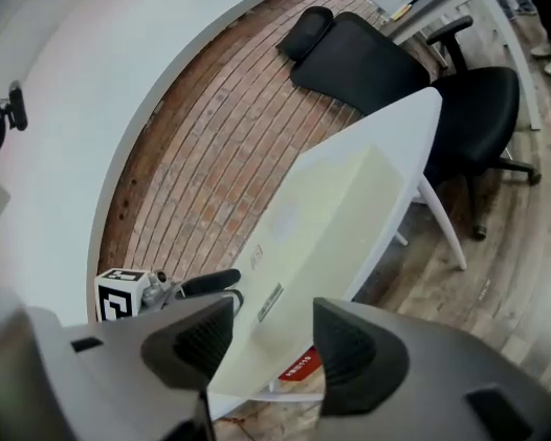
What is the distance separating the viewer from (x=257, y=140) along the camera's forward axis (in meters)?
0.65

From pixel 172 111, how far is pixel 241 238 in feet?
2.24

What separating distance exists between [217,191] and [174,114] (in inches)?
16.46

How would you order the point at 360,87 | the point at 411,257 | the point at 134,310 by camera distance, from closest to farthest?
the point at 134,310
the point at 360,87
the point at 411,257

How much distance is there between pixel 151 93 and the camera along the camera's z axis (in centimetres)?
42.3

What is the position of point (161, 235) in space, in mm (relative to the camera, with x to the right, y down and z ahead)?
(-544, 70, 651)

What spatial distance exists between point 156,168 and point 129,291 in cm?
68.3

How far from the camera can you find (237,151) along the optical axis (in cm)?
64.8

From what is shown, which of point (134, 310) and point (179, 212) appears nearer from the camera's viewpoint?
point (134, 310)

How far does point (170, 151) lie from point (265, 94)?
0.51 meters

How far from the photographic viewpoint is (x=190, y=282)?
21.9 cm

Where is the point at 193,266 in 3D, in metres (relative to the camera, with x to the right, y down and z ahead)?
(-0.406, 0.230, 0.708)

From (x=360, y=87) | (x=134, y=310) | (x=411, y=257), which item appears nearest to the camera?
(x=134, y=310)

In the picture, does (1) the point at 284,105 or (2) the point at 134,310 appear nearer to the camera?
(2) the point at 134,310

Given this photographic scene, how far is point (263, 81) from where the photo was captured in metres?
0.60

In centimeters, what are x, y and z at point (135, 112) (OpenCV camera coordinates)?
(-53.7, -42.4, 41.2)

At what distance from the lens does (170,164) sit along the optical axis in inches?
23.72

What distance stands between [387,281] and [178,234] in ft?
3.51

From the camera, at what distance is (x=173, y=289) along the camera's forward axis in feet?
0.65

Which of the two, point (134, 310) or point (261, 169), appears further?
point (261, 169)

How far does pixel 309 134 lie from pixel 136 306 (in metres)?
0.82

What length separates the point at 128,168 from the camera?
0.56 meters

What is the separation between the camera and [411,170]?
12.9 centimetres
